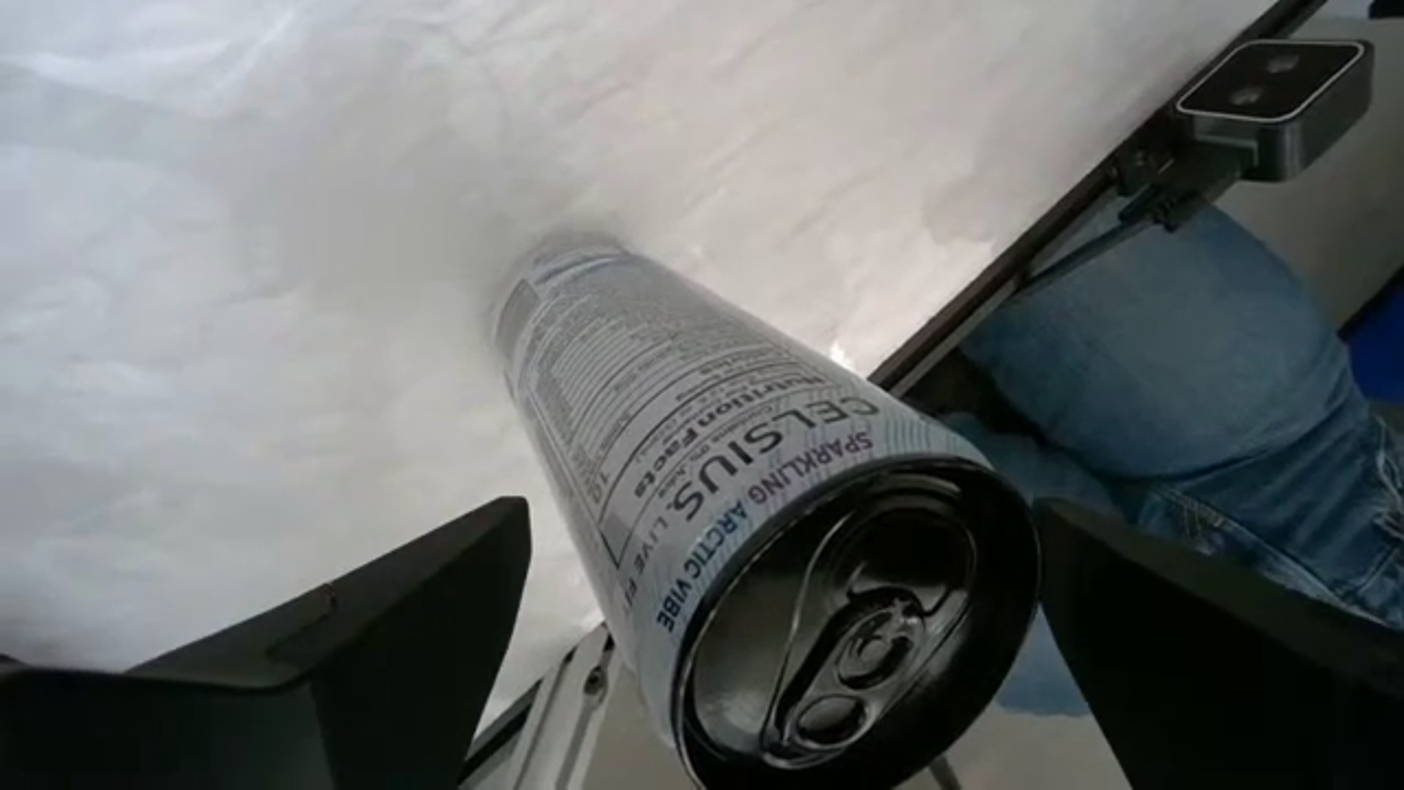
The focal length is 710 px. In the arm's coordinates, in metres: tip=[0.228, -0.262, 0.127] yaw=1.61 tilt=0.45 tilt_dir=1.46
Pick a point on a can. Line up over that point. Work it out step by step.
Can: pixel (801, 529)
Going straight down, the gripper lands at: (773, 525)
Offset right in the picture ≈ -0.009 m (measured in the arm's xy plane; from this camera angle, the point appears right of the landing spot)
Offset up in the picture ≈ 0.015 m
Picture right, in the arm's axes = (cos(yaw), sin(yaw)) = (cos(1.61), sin(1.61)) = (-0.039, 0.999)
Picture up, in the arm's axes = (-sin(yaw), cos(yaw)) = (-0.999, -0.039)
Move = offset right × picture right + offset up × picture up = -0.009 × (-0.039, 0.999) + 0.015 × (-0.999, -0.039) = (-0.015, -0.010) m
Target = tip + move = (0.228, -0.262) + (-0.015, -0.010) = (0.213, -0.272) m
Length of the move = √((-0.015)² + (-0.010)²) = 0.018 m
Lined up already (within 0.02 m)? 0.018 < 0.02, so yes
